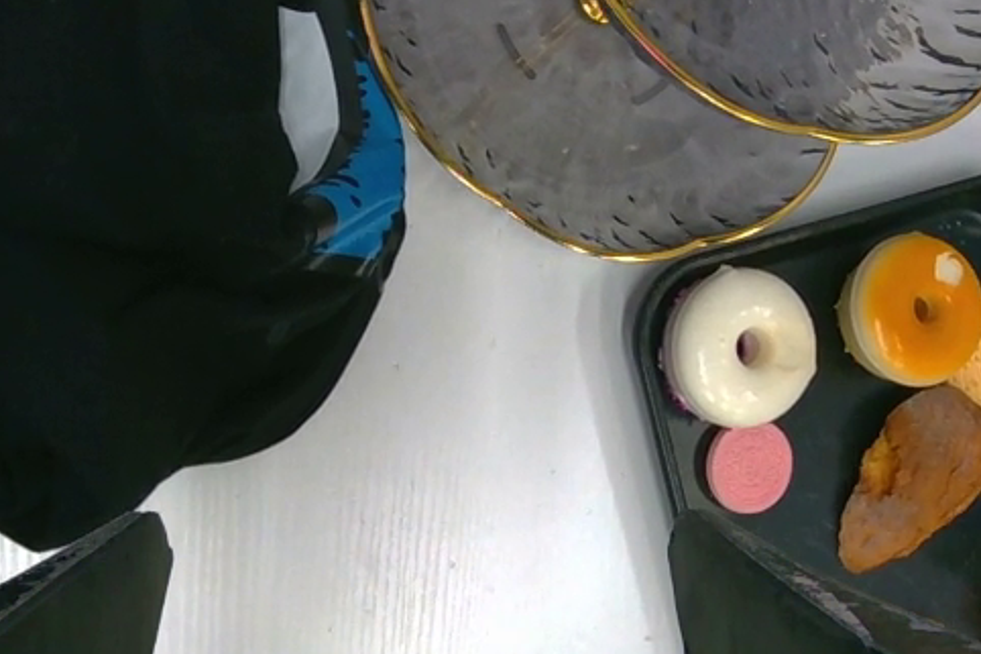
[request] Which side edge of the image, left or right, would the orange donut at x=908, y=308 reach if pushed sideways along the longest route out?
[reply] left
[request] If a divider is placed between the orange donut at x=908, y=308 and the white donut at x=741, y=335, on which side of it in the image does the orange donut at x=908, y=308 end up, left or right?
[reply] right
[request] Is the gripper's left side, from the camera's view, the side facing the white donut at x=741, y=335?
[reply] no
